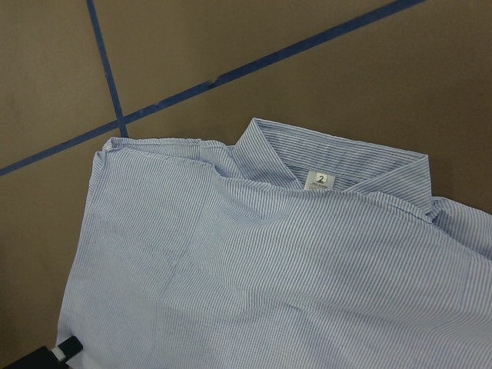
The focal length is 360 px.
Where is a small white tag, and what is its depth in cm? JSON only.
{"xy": [317, 181], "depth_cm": 34.2}
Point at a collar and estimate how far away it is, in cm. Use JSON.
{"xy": [270, 146], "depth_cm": 34.4}
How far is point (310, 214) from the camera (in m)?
0.313
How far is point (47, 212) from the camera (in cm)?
47.7
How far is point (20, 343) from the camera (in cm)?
51.2
